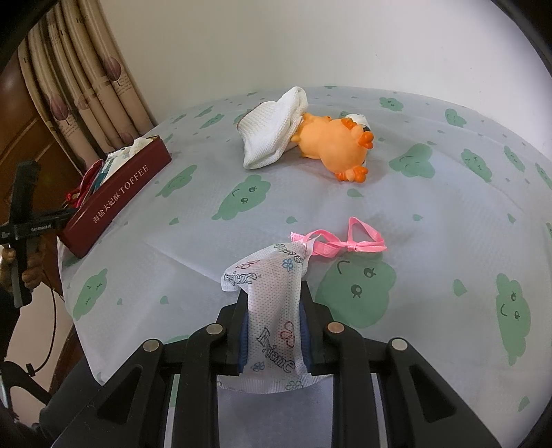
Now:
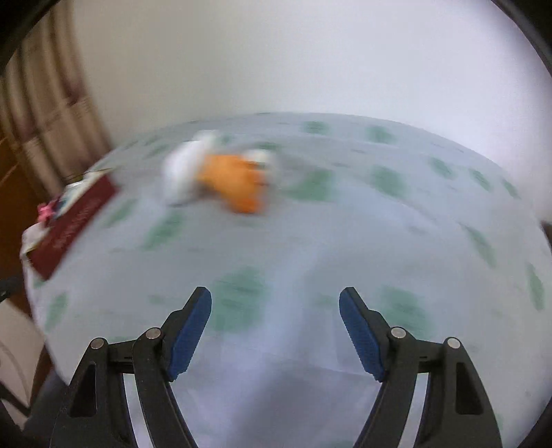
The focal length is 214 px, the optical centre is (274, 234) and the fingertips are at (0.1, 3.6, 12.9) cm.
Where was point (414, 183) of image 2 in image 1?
[498, 171]
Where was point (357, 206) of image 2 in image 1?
[460, 186]
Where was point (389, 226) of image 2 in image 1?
[491, 211]
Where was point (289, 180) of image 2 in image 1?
[384, 151]
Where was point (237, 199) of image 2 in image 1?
[340, 164]
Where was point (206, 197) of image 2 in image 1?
[293, 163]
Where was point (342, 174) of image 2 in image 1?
[436, 152]
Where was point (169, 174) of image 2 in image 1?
[252, 134]
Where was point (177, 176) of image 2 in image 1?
[264, 136]
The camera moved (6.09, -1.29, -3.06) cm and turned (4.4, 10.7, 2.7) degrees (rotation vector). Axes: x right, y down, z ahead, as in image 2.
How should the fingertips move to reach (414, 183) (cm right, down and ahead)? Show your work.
In image 1: (498, 171)
Lens distortion: too large to triangulate
Depth ≈ 22.7 cm
Right of the camera ≈ 18.0 cm
Down from the camera ≈ -6.5 cm
From the fingertips = (right, down, depth) - fingertips = (18.0, -6.5, 22.7) - (0.1, 3.6, 12.9) = (17.9, -10.1, 9.8) cm
Is that point where the fingertips would close? no
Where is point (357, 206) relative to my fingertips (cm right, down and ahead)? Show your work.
In image 1: (460, 186)
Lens distortion: too large to triangulate
Depth ≈ 20.9 cm
Right of the camera ≈ 8.6 cm
Down from the camera ≈ -2.8 cm
From the fingertips = (right, down, depth) - fingertips = (8.6, -2.8, 20.9) - (0.1, 3.6, 12.9) = (8.5, -6.4, 8.0) cm
Is that point where the fingertips would close? no
